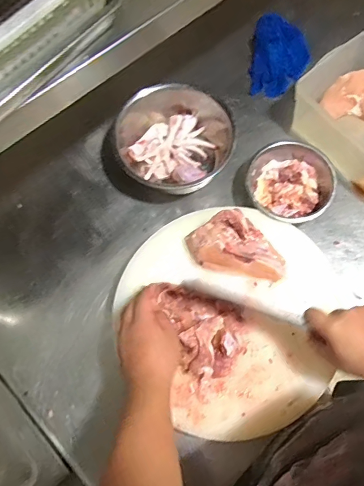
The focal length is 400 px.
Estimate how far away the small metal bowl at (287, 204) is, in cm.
74.7
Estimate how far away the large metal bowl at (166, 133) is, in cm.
76.1
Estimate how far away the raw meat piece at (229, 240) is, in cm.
64.1
